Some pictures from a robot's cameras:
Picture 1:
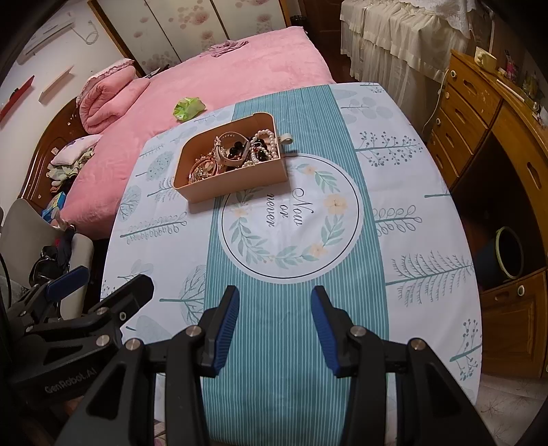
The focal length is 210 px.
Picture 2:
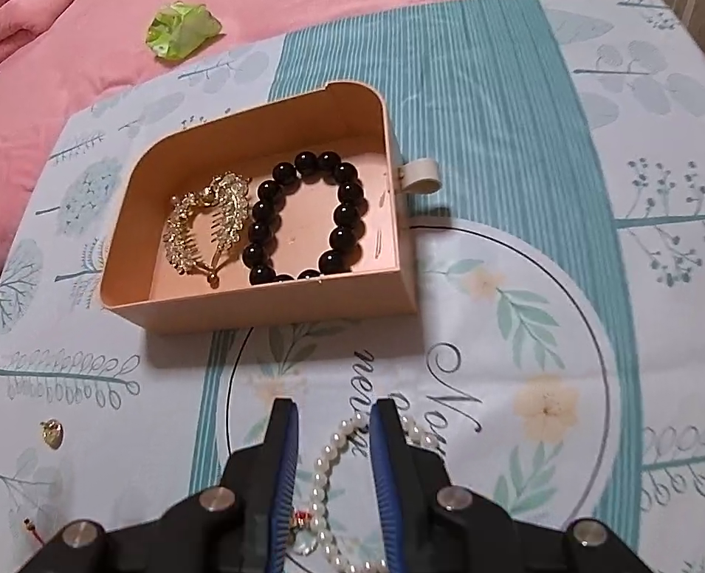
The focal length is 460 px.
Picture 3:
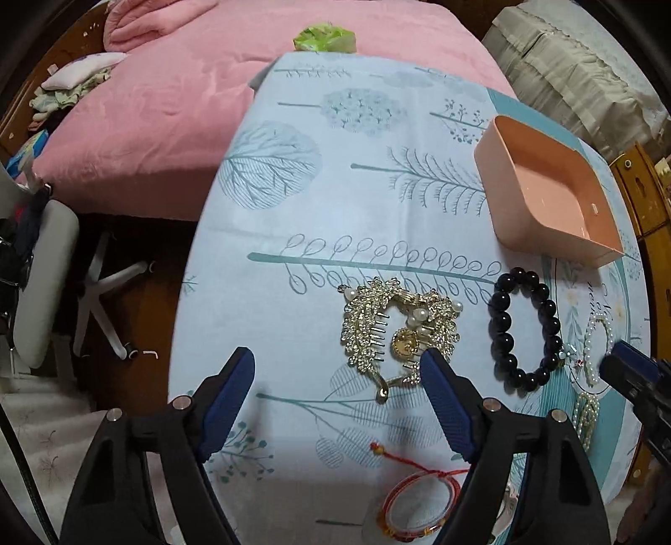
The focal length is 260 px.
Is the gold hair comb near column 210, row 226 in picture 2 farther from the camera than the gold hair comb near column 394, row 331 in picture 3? yes
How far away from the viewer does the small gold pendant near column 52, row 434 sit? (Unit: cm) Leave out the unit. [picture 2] 26
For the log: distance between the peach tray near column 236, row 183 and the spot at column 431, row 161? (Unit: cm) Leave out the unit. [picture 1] 32
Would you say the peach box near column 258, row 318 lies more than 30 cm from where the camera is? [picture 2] no
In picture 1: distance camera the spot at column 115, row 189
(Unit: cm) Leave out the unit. 70
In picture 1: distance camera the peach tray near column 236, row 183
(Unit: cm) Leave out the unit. 30
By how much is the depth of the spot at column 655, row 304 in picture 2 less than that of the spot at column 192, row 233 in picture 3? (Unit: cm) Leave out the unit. 67
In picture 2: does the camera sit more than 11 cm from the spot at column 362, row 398 yes
